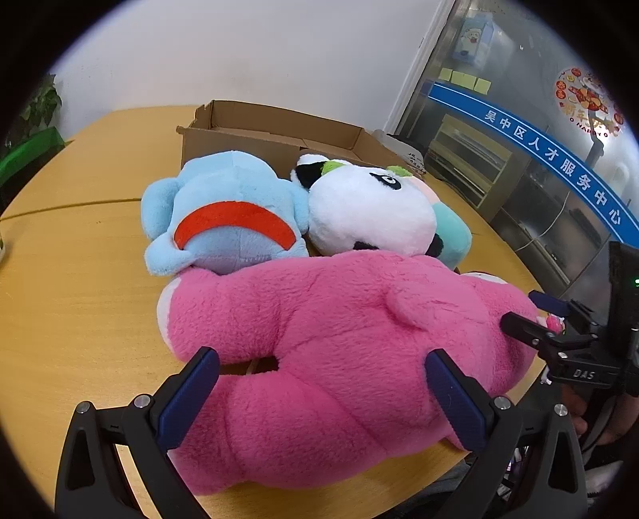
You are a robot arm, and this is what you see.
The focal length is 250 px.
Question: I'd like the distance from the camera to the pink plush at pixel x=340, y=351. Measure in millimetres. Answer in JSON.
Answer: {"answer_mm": 126}

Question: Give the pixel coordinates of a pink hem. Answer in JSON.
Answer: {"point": null}

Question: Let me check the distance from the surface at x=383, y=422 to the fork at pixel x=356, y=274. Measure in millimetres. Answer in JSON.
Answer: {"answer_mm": null}

